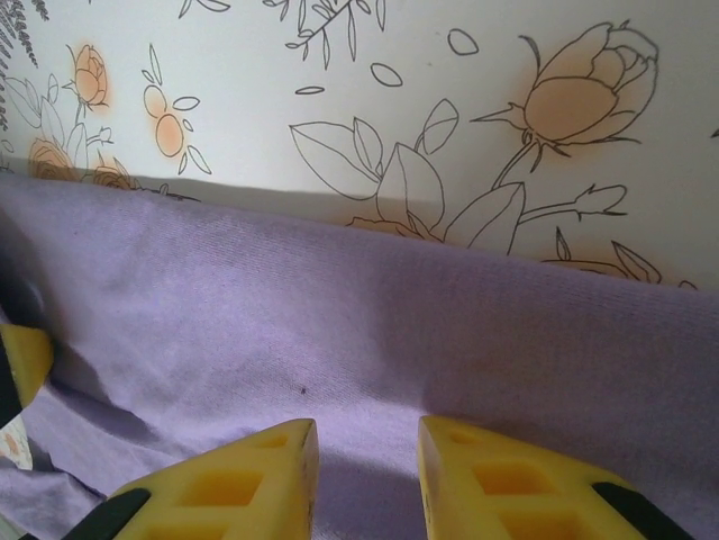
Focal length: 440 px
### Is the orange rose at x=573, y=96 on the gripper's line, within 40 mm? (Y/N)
N.

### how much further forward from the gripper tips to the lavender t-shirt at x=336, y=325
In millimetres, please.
~17 mm.

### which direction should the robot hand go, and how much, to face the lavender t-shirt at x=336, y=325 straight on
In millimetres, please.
7 mm left and 17 mm up.

